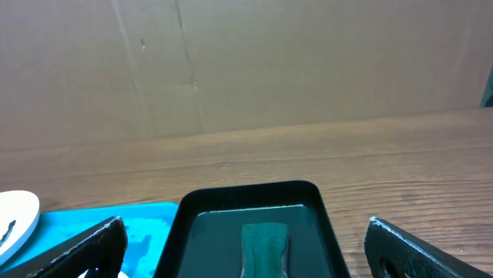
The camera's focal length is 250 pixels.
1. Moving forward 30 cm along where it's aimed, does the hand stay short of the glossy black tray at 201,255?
no
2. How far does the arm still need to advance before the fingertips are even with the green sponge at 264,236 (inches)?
5.5
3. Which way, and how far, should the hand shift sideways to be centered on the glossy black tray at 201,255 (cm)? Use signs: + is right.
-5.3
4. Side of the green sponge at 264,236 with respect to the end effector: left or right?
right
